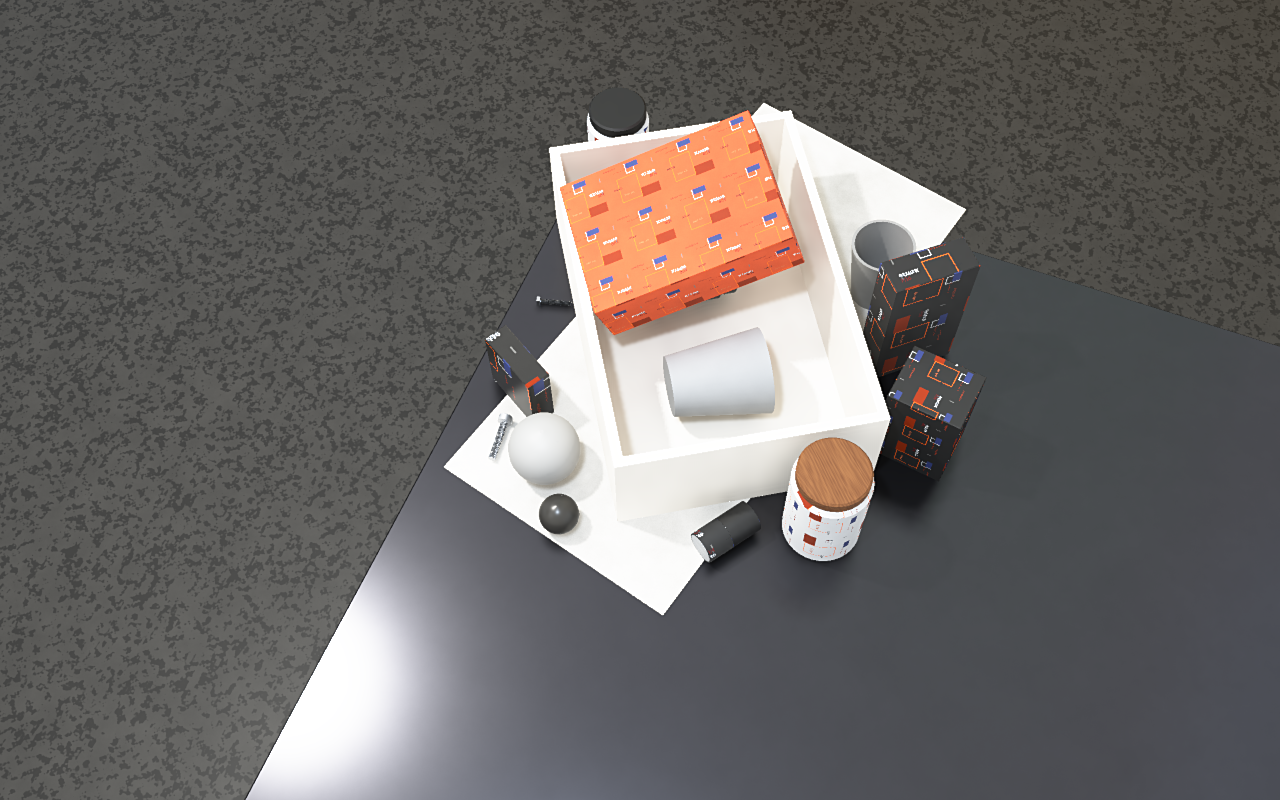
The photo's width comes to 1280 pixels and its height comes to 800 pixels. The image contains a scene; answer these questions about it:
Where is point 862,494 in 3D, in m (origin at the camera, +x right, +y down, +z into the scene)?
(0.199, 0.085, 1.208)

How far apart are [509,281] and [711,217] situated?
43.52 inches

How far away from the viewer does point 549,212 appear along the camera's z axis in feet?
8.008

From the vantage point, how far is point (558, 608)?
1.290 m

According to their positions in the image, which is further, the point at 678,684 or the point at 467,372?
the point at 467,372

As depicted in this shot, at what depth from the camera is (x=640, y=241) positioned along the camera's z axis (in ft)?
4.327

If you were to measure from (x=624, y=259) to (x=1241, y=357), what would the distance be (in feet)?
2.174

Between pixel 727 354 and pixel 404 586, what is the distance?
0.386 meters

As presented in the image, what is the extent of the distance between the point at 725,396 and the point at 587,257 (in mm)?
193

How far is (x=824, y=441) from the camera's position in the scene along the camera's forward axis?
4.049 feet

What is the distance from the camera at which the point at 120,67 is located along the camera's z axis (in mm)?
2623

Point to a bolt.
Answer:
(503,425)

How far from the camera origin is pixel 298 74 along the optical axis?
2.609m

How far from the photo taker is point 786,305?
1451mm

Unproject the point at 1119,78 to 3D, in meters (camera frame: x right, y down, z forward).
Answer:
(0.919, -0.616, 2.584)

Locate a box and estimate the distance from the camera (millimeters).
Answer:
(680, 224), 1312 millimeters

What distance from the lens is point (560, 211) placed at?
1.403 meters

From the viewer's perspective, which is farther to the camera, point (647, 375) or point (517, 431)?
point (647, 375)

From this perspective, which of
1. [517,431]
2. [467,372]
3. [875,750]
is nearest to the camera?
[875,750]
